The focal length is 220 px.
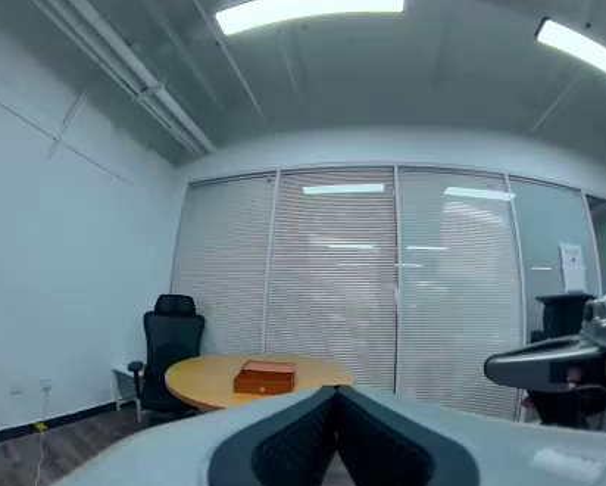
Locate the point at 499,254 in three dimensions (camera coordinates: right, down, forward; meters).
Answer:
(1.608, 0.036, 1.409)

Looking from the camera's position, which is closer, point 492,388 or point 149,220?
point 492,388

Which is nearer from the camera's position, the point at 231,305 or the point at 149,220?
the point at 231,305

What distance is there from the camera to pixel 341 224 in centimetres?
183.7

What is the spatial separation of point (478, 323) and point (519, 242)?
82.4 centimetres

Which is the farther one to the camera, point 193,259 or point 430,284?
point 193,259

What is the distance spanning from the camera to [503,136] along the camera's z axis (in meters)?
1.670

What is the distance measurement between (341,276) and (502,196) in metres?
1.650

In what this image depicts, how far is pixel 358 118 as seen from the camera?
210.6 centimetres

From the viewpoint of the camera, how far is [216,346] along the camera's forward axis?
1.836m

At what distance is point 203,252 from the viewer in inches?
84.24

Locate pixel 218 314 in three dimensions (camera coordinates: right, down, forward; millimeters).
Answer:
(-777, 620, 1916)

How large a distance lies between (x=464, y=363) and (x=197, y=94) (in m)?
3.931

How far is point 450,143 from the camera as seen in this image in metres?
1.788

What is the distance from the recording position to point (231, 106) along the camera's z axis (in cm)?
264.0

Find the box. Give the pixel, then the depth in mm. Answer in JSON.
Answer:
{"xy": [266, 376], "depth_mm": 886}

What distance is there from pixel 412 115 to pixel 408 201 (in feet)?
3.278

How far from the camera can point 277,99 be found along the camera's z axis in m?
2.463
